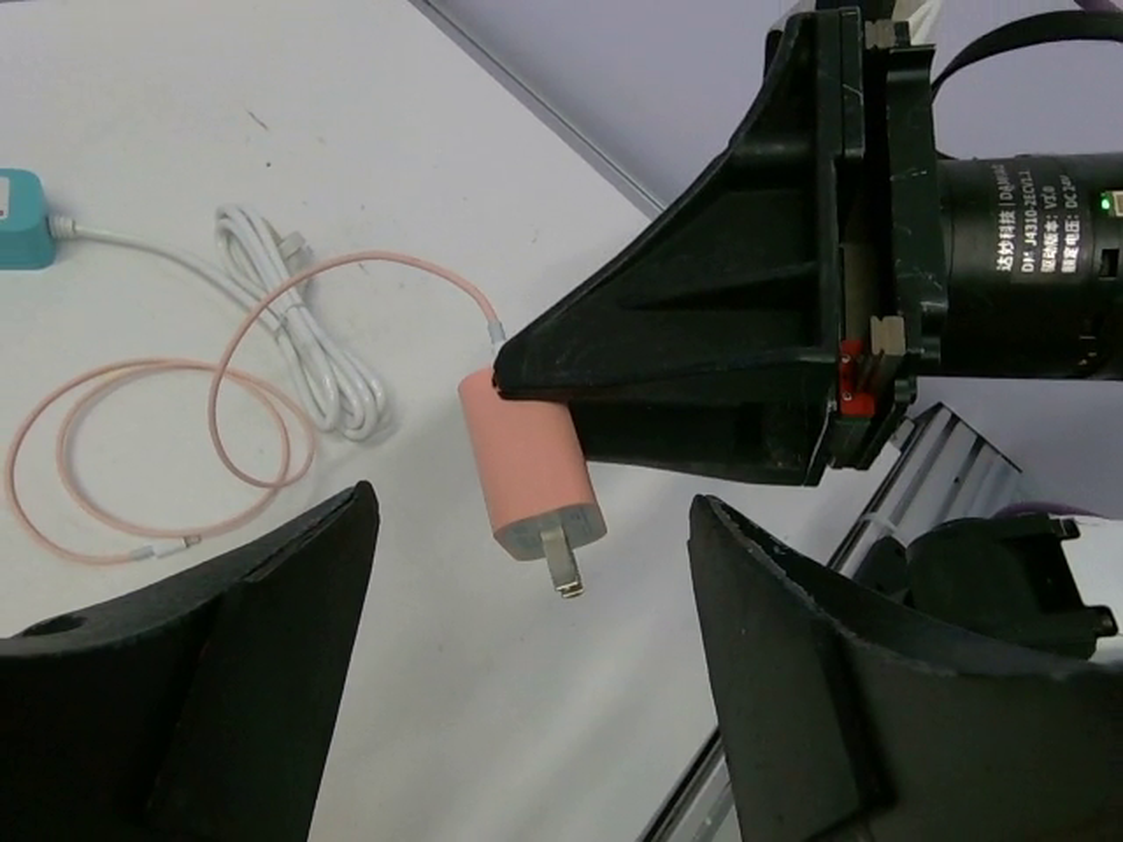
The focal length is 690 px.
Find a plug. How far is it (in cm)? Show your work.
Pixel: (544, 513)
Opposite edges: (485, 496), (585, 465)
Size in the image = sqrt((585 - 485)^2 + (496 - 465)^2) = 105 px
Physical size: about 2.6 cm
Depth = focal length * physical size / size in the image = 690 * 2.6 / 105 = 17.1 cm
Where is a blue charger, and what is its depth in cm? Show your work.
Pixel: (28, 253)
Opposite edges: (28, 172), (28, 269)
Size in the image = 269 - 172 = 97 px
Physical size: about 5.6 cm
Depth = focal length * physical size / size in the image = 690 * 5.6 / 97 = 39.8 cm
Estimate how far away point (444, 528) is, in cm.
39.9
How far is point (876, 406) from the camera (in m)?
0.16
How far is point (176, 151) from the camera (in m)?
0.48
